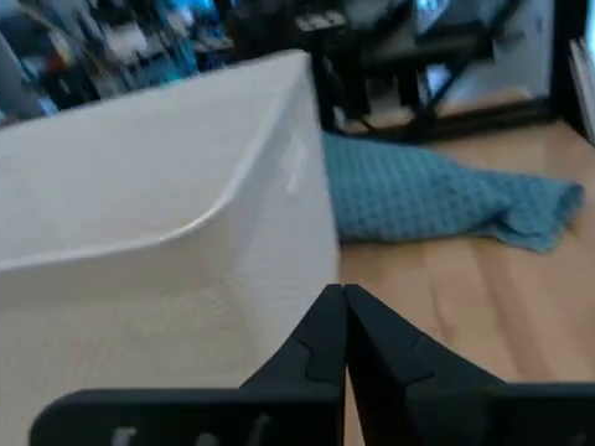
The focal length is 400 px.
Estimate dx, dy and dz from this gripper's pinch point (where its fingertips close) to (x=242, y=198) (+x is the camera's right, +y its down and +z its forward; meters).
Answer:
(-0.033, -0.030, 0.052)

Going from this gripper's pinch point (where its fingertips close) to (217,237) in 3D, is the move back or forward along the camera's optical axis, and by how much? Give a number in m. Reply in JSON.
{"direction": "forward", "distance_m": 0.036}

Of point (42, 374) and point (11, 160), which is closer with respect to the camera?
point (42, 374)

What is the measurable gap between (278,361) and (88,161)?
0.428m

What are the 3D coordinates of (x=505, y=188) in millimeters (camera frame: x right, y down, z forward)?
(237, -39, 455)

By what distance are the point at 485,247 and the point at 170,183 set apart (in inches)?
13.52

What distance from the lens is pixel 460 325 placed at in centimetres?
34.4

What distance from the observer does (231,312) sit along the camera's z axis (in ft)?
0.523

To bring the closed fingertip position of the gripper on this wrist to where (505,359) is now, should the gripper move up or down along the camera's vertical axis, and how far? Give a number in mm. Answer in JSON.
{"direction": "down", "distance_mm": 86}

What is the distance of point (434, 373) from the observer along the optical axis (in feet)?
0.197

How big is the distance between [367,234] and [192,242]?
0.344 m

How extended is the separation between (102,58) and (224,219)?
3.954m

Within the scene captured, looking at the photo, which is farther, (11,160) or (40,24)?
(40,24)

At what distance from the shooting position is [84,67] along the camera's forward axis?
3460mm

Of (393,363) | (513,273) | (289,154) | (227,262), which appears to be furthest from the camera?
(513,273)

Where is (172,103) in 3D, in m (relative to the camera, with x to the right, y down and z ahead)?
(-0.122, -0.117, 0.394)

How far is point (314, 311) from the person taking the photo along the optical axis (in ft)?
0.285

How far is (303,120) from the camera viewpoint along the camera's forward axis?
0.287 m

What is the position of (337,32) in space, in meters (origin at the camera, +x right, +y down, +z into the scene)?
(0.043, -0.204, 0.431)

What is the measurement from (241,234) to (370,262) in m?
0.310

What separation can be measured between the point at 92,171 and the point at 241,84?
18.9 cm

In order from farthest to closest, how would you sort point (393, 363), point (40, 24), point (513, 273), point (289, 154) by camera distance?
point (40, 24)
point (513, 273)
point (289, 154)
point (393, 363)

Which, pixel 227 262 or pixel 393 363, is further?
pixel 227 262

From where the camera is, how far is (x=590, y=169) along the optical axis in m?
0.497

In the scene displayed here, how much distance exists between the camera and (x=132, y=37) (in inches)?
134.93

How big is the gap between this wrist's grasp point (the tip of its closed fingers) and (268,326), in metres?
0.086

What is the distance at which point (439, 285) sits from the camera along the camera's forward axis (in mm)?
390
